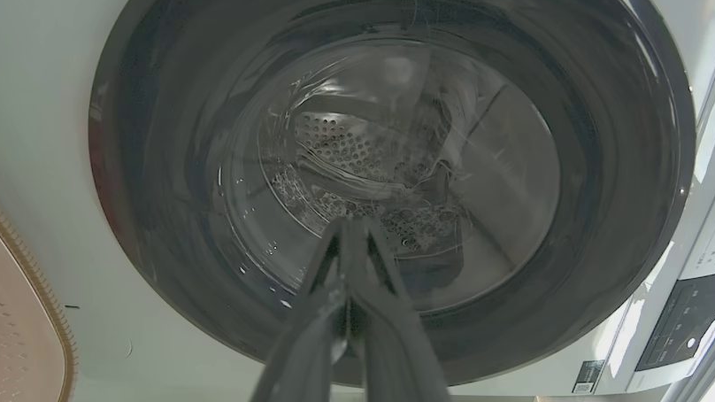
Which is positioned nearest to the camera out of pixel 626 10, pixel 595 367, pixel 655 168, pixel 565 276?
pixel 626 10

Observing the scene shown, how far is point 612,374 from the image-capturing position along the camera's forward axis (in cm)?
52.3

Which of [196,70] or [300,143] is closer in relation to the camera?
[196,70]

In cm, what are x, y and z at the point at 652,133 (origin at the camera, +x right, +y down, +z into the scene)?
(19.9, -4.6, 29.5)

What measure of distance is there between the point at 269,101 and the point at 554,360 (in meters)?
0.417

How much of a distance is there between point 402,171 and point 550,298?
183mm

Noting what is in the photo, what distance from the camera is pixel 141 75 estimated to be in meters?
0.308

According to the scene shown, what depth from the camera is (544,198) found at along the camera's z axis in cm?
36.8

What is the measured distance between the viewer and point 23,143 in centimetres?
37.3

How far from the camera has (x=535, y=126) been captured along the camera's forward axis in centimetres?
33.6

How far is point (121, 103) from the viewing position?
12.48 inches

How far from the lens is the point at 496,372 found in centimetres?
46.2

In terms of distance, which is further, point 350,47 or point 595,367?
point 595,367

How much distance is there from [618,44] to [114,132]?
357mm

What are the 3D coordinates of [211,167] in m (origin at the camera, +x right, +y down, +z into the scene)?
(-0.125, -0.028, 0.371)

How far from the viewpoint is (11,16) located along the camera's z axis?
1.022 ft

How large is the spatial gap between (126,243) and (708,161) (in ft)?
1.653

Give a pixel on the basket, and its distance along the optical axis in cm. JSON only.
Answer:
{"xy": [18, 302], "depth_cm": 40.0}
